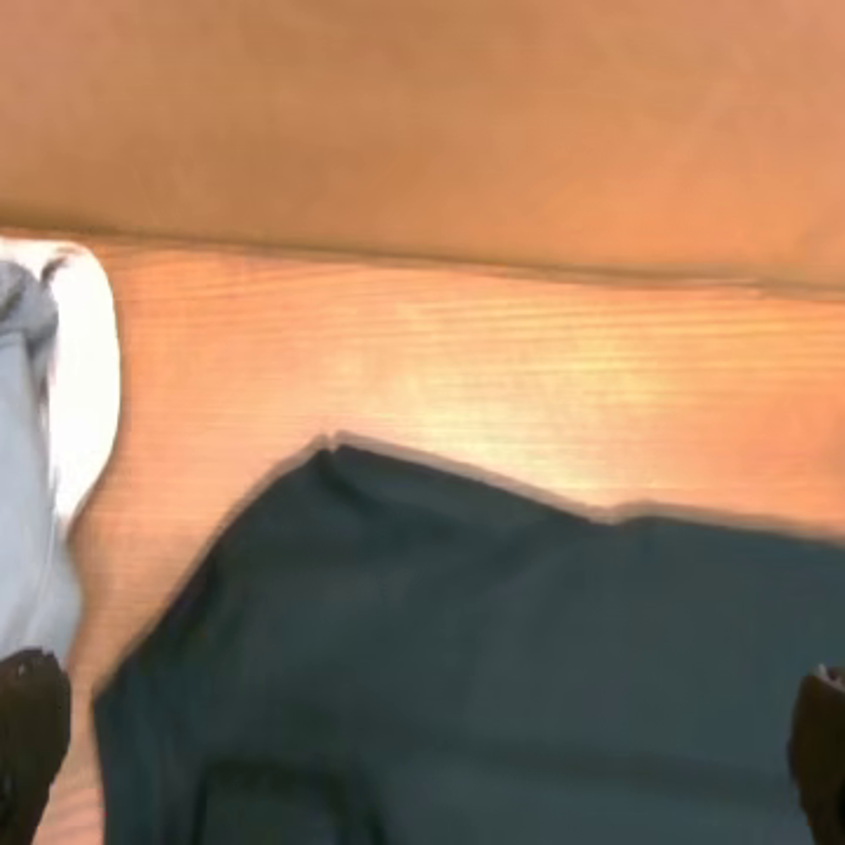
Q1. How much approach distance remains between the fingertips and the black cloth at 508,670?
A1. Approx. 230 mm.

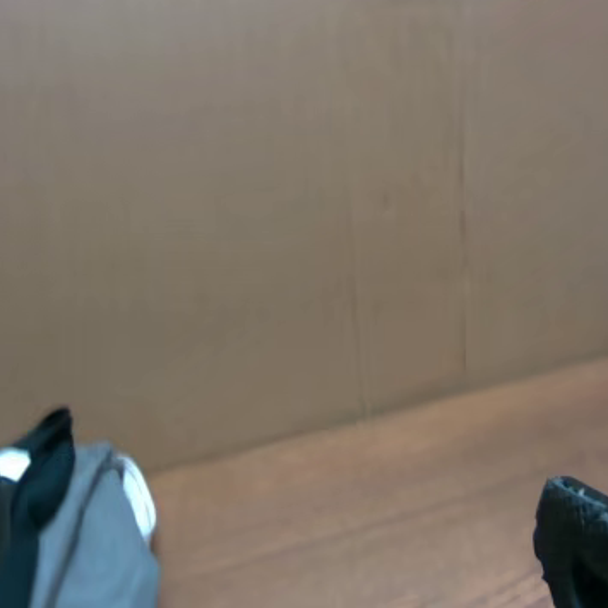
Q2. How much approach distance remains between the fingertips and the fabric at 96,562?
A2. Approx. 207 mm.

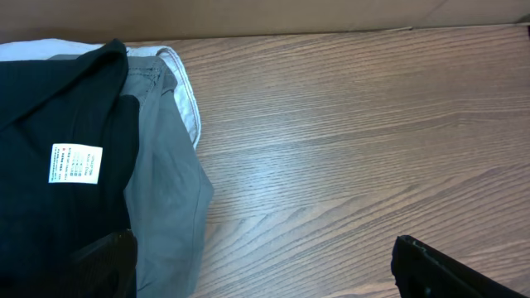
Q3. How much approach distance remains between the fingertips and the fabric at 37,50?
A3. Approx. 220 mm.

